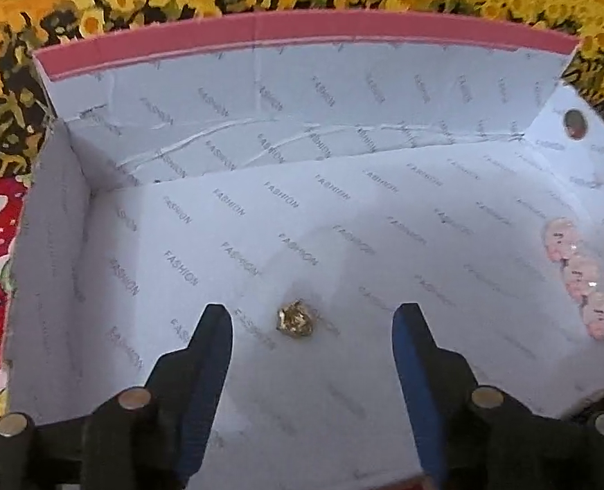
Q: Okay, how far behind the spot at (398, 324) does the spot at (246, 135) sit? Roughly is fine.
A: 10cm
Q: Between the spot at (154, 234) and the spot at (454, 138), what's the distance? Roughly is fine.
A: 18cm
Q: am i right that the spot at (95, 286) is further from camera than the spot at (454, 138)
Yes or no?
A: No
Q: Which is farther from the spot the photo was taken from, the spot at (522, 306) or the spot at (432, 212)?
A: The spot at (432, 212)
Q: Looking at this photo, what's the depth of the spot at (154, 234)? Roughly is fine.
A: 20cm
